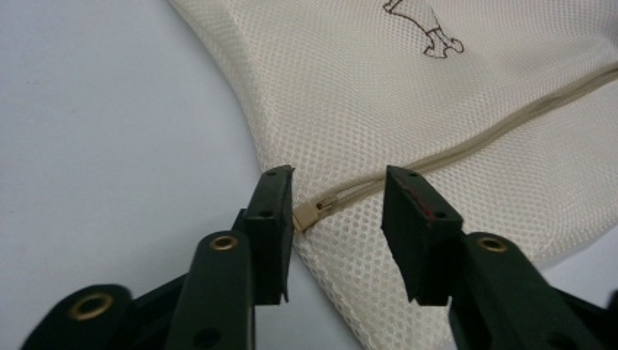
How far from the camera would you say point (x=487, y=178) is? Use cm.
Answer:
19.3
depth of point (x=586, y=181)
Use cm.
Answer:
21.0
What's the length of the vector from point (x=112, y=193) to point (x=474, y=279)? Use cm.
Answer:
15.9
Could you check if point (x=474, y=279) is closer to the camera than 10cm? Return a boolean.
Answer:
true
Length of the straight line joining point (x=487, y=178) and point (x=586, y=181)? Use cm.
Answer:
7.9
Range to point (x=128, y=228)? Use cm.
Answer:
14.6
